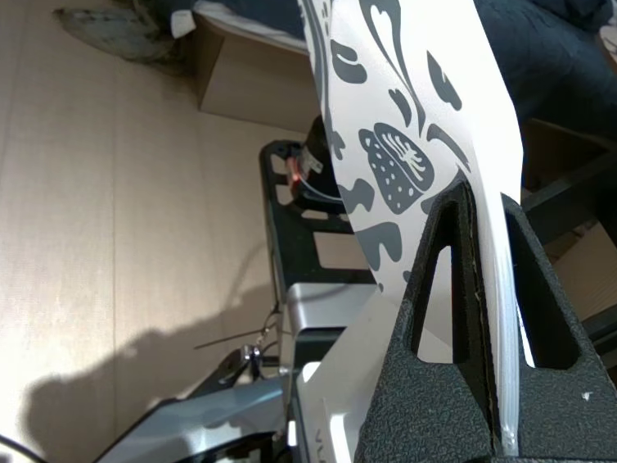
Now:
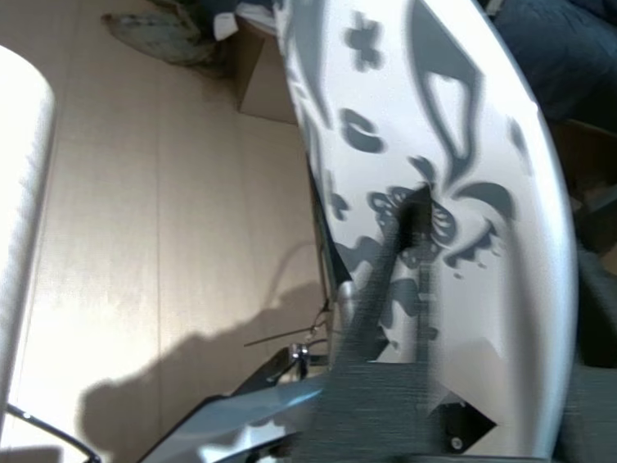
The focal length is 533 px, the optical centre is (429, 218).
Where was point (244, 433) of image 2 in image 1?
[199, 436]
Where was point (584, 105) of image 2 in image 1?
[546, 104]
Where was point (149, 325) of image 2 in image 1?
[104, 328]
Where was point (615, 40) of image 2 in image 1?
[577, 41]
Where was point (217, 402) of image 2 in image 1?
[171, 405]
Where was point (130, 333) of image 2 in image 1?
[84, 336]
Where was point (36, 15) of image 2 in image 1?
out of view
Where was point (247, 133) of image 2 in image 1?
[208, 131]
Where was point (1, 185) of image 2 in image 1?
out of view
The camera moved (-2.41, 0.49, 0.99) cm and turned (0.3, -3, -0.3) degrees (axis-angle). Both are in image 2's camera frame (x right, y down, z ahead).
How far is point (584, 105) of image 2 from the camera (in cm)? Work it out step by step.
In image 1: (546, 104)
Lens distortion: small
With the camera's turn undone = (546, 104) rotated by (-0.3, 3, 0.3) degrees = (576, 106)
Parallax in x = 576 - 584 = -8 px, too small to triangulate
Estimated depth: about 167.1 cm
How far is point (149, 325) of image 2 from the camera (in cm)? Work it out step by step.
In image 1: (104, 328)
Lens distortion: small
With the camera's turn undone = (104, 328) rotated by (-0.3, 3, 0.3) degrees = (140, 326)
Parallax in x = 140 - 149 = -9 px, too small to triangulate
Estimated depth: about 97.0 cm
